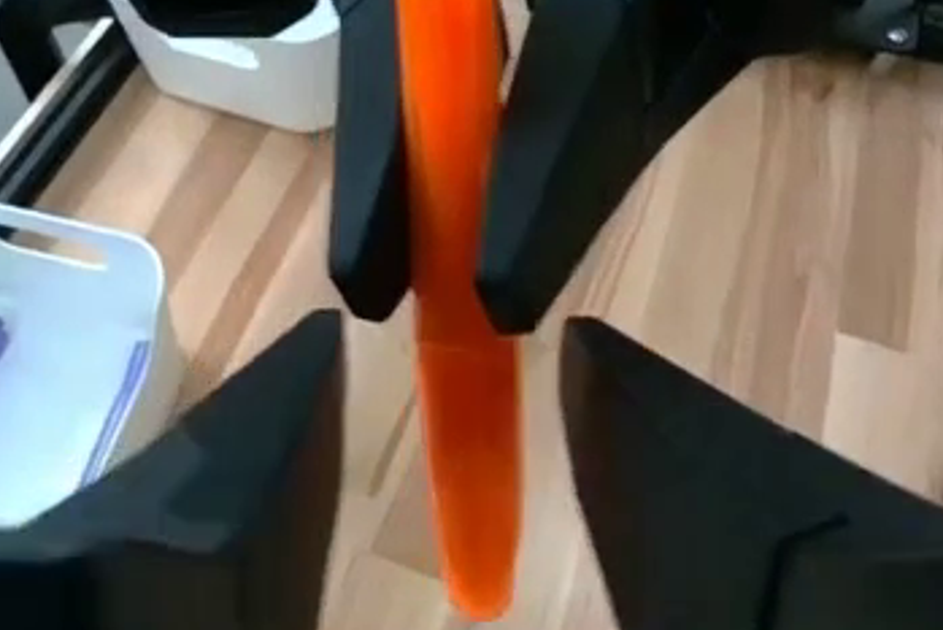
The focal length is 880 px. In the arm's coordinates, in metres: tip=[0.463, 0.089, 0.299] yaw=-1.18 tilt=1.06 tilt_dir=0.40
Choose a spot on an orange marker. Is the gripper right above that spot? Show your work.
Orange marker: pixel (449, 228)
Going straight down, the gripper lands at: (470, 359)
Offset right in the picture ≈ -0.003 m
Offset up in the picture ≈ 0.003 m
Picture right, in the arm's axes = (cos(yaw), sin(yaw)) = (cos(-1.18), sin(-1.18)) = (0.381, -0.925)
Picture up, in the arm's axes = (-sin(yaw), cos(yaw)) = (0.925, 0.381)
Move = offset right × picture right + offset up × picture up = -0.003 × (0.381, -0.925) + 0.003 × (0.925, 0.381) = (0.002, 0.004) m
Target = tip + move = (0.463, 0.089) + (0.002, 0.004) = (0.465, 0.093) m
Length of the move = √(0.002² + 0.004²) = 0.004 m
Lined up (within 0.02 m)? 0.004 < 0.02, so yes
